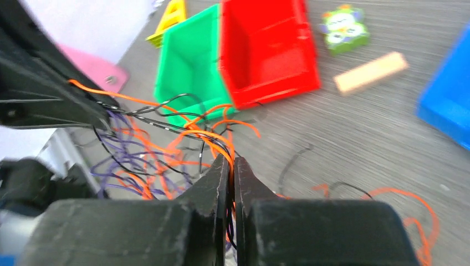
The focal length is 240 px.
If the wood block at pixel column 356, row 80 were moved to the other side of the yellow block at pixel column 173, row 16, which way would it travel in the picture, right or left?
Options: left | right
left

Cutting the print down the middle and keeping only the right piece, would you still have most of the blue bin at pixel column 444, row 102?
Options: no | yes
yes

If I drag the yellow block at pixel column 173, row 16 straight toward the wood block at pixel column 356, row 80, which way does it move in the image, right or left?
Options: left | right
right

